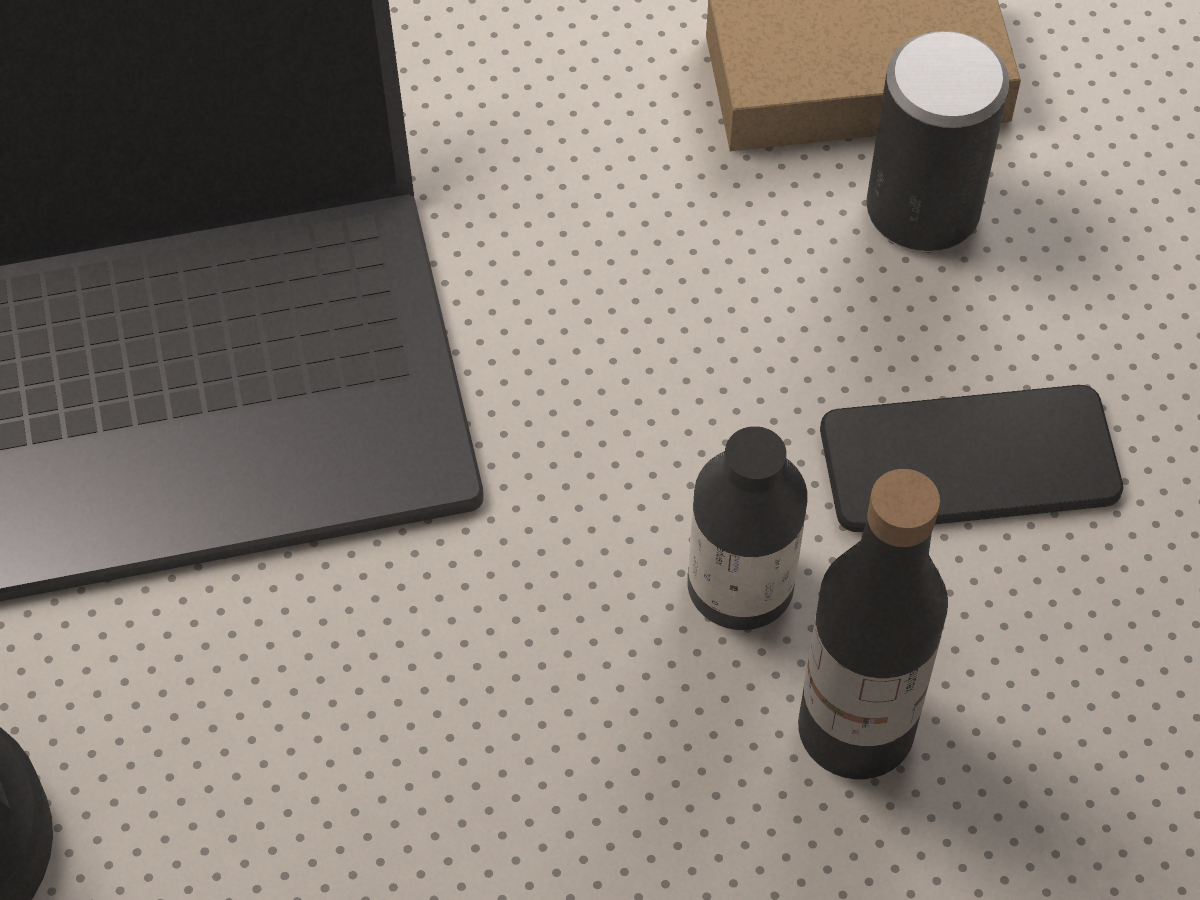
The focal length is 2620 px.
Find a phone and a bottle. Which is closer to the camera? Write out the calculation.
Phone: at (978, 453), depth ≈ 141.7 cm
Bottle: at (876, 635), depth ≈ 120.0 cm
Compare the depths: 120.0 < 141.7
Closer: bottle
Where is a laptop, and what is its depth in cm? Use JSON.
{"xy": [211, 289], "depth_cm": 146.3}
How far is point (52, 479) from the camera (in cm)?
139.9
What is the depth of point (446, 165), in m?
1.52
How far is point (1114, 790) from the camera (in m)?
1.32
